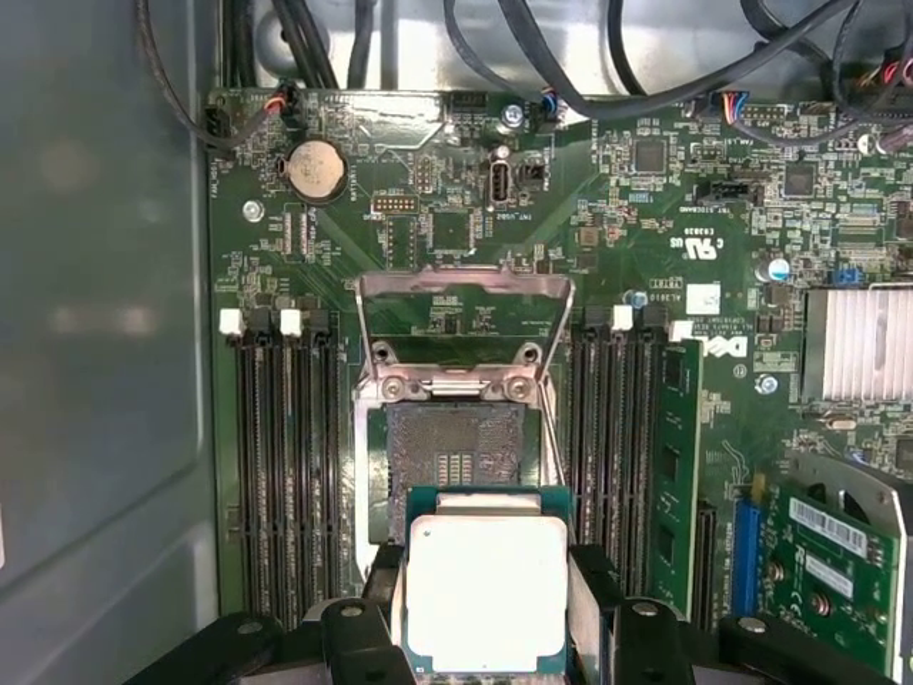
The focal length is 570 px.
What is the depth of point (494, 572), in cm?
14.9
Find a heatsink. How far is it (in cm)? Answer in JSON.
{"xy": [860, 328], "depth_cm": 20.7}
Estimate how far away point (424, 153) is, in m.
0.208
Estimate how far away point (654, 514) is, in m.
0.217
